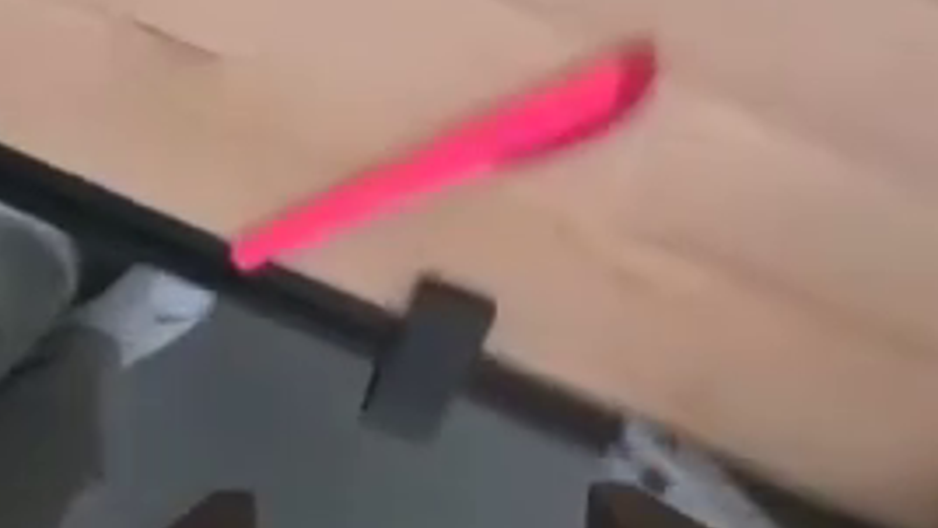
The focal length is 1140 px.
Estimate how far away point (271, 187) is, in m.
0.348
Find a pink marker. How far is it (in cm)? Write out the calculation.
Pixel: (558, 117)
Edge pixels: (240, 265), (652, 72)
Span in the image = √((652 − 240)² + (265 − 72)²) = 455 px
True span ≈ 13.6 cm
Depth = focal length × true span ÷ span in the image = 1140 × 13.6 ÷ 455 = 34.1 cm
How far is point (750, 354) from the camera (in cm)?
34.7
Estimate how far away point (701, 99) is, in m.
0.306
